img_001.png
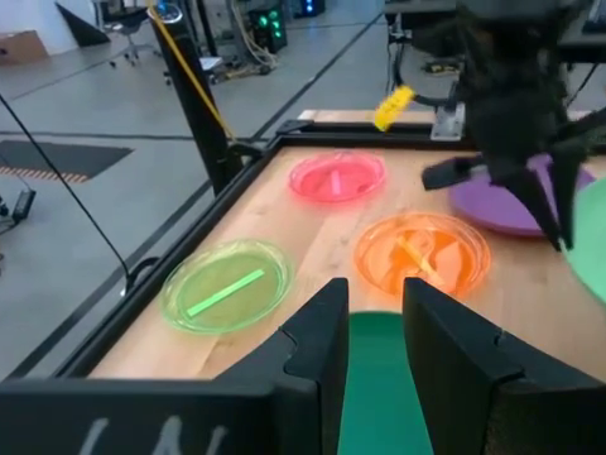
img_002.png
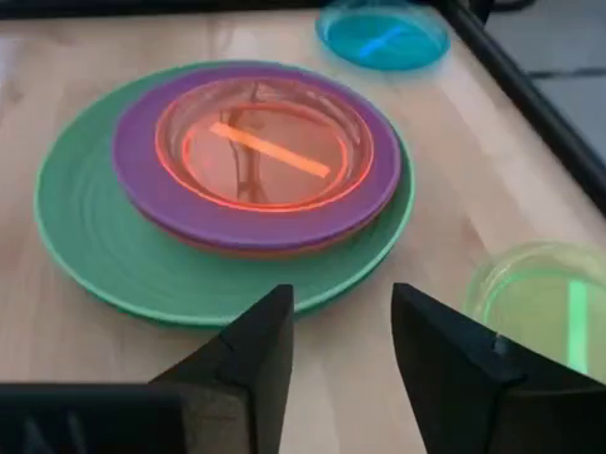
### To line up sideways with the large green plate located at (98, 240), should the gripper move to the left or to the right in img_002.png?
Left

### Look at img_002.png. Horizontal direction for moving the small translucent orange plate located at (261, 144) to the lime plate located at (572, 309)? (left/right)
Right

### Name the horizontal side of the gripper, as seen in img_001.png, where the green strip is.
Left

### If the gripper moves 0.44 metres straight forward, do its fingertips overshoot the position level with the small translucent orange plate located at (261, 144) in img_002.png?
Yes

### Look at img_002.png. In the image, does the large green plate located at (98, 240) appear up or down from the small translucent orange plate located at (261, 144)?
Down

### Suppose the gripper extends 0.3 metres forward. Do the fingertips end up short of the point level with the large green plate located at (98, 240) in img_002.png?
No

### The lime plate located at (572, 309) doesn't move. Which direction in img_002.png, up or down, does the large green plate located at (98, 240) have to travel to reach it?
Down

